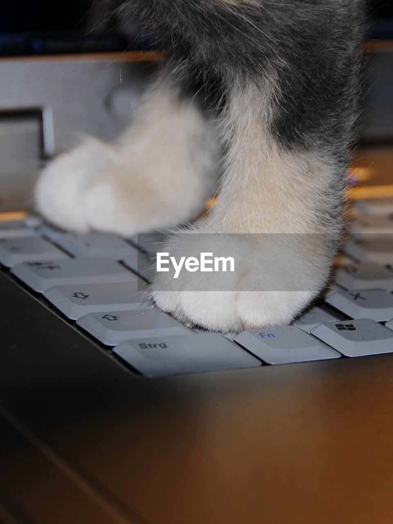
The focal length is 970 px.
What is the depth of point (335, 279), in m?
0.19
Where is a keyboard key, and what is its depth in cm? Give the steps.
Pixel: (184, 355)
Edge pixels: (113, 351), (260, 362)
Apparent span = √((260 − 113)² + (362 − 351)²) = 147 px
Actual span ≈ 2.4 cm
Depth = focal length × actual span / apparent span = 970 × 2.4 / 147 = 15.8 cm
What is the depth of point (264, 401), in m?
0.15
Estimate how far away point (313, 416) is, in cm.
14.5
